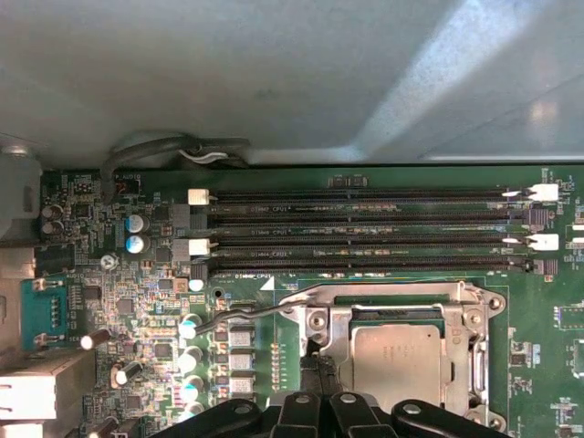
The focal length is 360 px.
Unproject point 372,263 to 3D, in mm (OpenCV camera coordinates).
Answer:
(36, 18, 162)

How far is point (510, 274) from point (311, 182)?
100mm

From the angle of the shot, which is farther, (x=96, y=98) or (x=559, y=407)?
(x=559, y=407)

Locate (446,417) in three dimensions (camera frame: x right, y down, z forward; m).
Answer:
(0.043, 0.054, 0.100)

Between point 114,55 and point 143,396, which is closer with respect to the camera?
point 114,55

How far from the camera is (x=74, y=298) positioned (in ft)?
0.543

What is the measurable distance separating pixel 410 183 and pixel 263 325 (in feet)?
0.304

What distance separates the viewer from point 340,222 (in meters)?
0.162

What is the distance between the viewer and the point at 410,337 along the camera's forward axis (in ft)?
0.512

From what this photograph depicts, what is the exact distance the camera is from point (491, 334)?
6.47 inches

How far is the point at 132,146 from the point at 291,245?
7.7cm

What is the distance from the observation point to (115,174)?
0.539 ft

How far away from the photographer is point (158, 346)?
0.541 ft

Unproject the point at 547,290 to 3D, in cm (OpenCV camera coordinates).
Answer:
(11.7, 3.1, 16.4)

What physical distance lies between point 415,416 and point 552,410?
0.111 m

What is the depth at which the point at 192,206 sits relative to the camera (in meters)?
0.153

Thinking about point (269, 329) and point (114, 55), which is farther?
point (269, 329)

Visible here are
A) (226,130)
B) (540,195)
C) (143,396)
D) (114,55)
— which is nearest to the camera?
(114,55)

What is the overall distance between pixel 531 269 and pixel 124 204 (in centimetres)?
18.0

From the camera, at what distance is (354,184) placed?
16.3cm

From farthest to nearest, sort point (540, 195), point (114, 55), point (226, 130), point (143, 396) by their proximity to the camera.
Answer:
point (143, 396) > point (540, 195) > point (226, 130) > point (114, 55)

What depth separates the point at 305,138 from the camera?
0.136m

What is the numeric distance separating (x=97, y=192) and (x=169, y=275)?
5.1cm
